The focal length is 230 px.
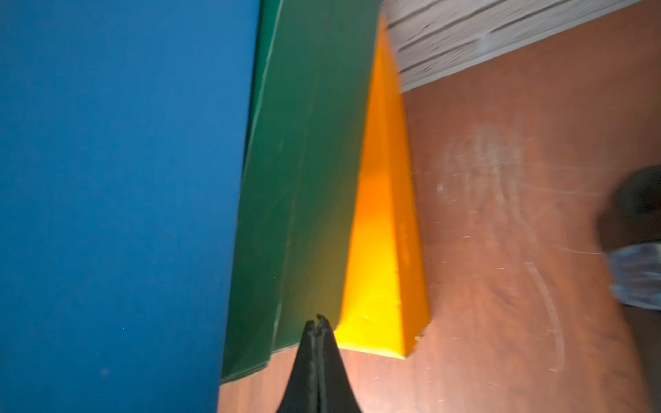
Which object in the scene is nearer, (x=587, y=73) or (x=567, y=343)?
(x=567, y=343)

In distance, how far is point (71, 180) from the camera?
5.1 centimetres

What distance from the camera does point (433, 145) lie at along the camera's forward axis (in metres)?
0.411

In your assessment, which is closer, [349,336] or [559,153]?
[349,336]

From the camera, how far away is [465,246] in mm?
349

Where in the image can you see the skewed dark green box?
(307, 179)

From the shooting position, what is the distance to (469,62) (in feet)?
1.366

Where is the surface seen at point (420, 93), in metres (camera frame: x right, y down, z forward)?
(0.193, -0.200, 0.450)

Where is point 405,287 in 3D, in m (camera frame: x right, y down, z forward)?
(0.064, 0.060, 0.176)

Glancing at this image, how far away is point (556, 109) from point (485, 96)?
0.093 metres

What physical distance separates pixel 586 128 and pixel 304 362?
0.457m

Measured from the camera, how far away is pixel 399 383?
0.349 metres

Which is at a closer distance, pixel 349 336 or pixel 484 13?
pixel 349 336

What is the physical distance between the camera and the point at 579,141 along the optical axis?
312mm

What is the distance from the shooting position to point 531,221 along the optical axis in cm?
31.7

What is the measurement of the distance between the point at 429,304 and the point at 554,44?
1.375 ft

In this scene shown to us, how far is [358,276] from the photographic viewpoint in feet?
0.566

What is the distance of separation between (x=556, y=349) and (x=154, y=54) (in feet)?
1.439

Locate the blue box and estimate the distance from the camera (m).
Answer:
(118, 179), 0.057 m
